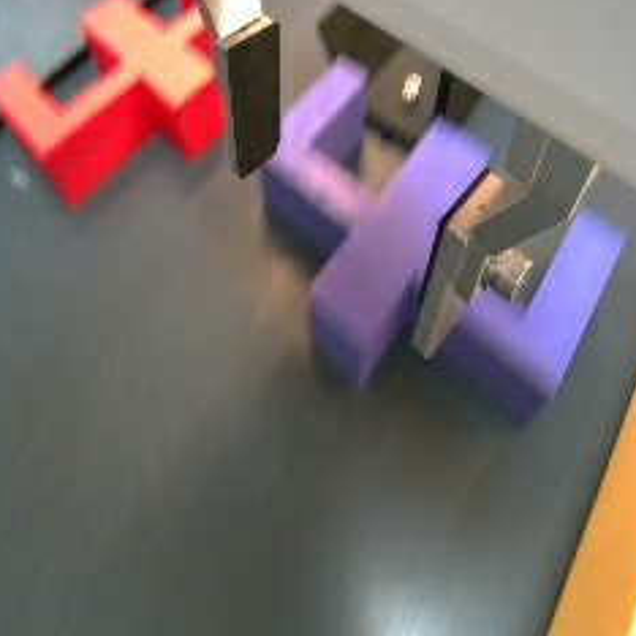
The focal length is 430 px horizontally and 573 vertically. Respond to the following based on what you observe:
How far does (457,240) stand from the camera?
11.2cm

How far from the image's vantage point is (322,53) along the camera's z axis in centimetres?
29.2

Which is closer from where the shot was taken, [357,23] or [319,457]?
[319,457]

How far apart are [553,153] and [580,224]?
0.12 meters

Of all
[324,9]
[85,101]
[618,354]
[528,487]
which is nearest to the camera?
[528,487]

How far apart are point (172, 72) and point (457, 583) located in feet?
0.78

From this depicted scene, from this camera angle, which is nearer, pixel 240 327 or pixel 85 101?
pixel 240 327

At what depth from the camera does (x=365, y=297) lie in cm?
17.6

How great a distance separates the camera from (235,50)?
0.14 metres

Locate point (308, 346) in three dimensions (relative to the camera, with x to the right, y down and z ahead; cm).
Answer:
(-0.5, 1.0, 20.1)

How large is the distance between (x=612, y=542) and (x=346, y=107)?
0.18 m

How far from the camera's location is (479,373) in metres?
0.19

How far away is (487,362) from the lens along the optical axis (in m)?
0.18

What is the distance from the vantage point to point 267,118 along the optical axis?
16.7 centimetres

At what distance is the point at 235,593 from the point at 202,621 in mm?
14

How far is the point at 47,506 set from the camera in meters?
0.17

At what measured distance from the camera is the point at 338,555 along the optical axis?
6.48 inches

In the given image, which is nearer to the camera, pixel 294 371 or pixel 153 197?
pixel 294 371

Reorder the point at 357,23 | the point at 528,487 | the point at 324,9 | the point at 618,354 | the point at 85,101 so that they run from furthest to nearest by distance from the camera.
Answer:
the point at 324,9, the point at 357,23, the point at 85,101, the point at 618,354, the point at 528,487

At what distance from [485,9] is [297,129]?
0.16m

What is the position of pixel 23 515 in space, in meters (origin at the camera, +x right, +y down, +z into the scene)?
(-0.122, 0.061, 0.172)

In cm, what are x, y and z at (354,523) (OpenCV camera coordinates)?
(1.4, 6.1, 16.9)

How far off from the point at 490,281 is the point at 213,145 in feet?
0.60
